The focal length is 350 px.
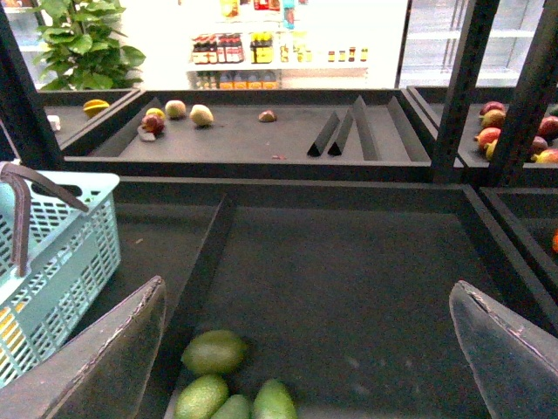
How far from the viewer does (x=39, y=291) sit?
0.452m

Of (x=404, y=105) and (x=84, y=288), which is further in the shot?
(x=404, y=105)

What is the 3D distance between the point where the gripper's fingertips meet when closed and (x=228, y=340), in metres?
0.450

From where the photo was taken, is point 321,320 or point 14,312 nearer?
point 14,312

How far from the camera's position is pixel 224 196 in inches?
33.50

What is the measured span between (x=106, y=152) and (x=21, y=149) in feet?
1.148

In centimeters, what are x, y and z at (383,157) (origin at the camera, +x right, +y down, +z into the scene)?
(33.5, -18.1, 112.0)

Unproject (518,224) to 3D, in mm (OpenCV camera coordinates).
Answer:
(477, 22, 687)

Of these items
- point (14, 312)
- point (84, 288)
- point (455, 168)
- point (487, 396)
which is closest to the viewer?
point (487, 396)

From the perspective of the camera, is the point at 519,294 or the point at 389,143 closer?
the point at 519,294

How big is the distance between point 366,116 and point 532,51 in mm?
710

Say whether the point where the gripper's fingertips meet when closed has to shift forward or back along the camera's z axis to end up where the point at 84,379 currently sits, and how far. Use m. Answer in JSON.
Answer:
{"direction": "back", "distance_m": 0.036}

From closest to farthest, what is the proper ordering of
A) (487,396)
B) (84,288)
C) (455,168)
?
1. (487,396)
2. (84,288)
3. (455,168)

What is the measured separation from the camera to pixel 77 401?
63 mm

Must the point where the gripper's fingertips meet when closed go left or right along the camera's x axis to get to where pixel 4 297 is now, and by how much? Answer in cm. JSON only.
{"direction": "left", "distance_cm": 30.5}

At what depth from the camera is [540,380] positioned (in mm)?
70

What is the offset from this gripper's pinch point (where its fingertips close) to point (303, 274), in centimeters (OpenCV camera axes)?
(4.1, 9.8, 59.1)

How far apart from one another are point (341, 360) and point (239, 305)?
0.202m

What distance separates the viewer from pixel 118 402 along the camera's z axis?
0.076 metres

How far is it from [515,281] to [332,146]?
0.721 m

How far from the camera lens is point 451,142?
2.688 ft

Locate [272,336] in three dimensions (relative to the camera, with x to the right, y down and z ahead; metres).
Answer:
(-0.011, 0.201, 0.568)

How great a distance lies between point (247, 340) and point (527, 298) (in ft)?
1.529

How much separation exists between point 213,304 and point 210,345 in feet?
0.441

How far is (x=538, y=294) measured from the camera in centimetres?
55.3

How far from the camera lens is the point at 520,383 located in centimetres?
7.5

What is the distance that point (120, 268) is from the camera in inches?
27.63
